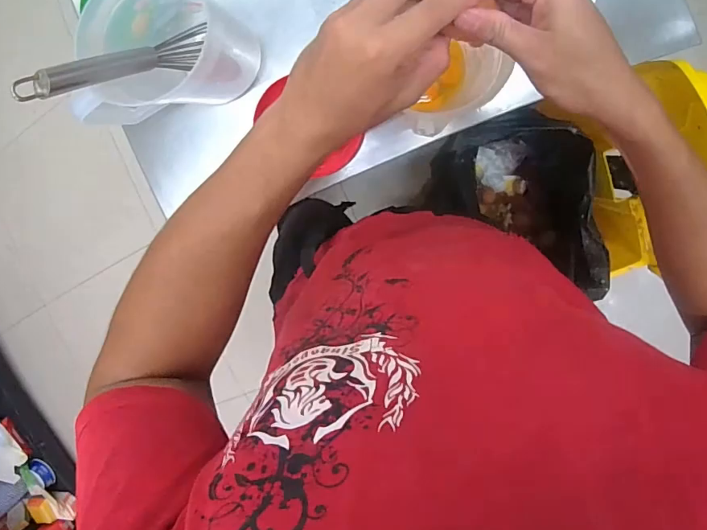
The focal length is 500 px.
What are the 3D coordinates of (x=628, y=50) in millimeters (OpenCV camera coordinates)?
(381, -300, 566)

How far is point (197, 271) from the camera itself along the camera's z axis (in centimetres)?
32.8

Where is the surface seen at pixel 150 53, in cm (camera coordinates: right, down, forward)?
(-19.0, -20.1, 41.0)

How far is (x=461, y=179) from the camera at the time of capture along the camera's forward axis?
923 millimetres

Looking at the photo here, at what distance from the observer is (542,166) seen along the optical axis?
3.518 ft

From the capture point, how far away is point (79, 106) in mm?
388

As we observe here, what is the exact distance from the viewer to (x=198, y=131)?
59.3 centimetres

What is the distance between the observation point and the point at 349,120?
305 mm

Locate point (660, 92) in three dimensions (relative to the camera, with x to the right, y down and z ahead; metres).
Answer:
(0.560, -0.320, 0.745)

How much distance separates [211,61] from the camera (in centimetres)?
39.6

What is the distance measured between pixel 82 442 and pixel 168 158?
1.360 ft

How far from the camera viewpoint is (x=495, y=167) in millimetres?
1166

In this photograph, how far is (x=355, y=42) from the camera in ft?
0.867
